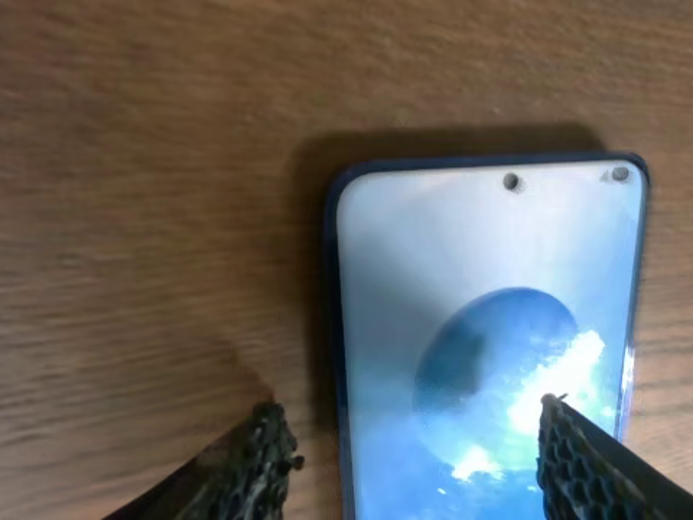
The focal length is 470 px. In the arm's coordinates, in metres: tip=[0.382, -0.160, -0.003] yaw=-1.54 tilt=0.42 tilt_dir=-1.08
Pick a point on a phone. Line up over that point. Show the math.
Phone: pixel (482, 246)
Where the gripper would land: (410, 426)
Offset right in the image ≈ 0.014 m
Offset up in the image ≈ 0.037 m
Image right, in the arm's axes = (cos(yaw), sin(yaw)) = (cos(-1.54), sin(-1.54)) = (0.031, -1.000)
Image up, in the arm's axes = (-sin(yaw), cos(yaw)) = (1.000, 0.031)
Move = offset right · image right + offset up · image up = 0.014 · (0.031, -1.000) + 0.037 · (1.000, 0.031) = (0.037, -0.013) m
New position = tip + move = (0.382, -0.160) + (0.037, -0.013) = (0.419, -0.173) m
Length of the move = √(0.037² + (-0.013)²) = 0.039 m
Lined up to begin with (within 0.02 m)? 0.039 ≥ 0.02, so no
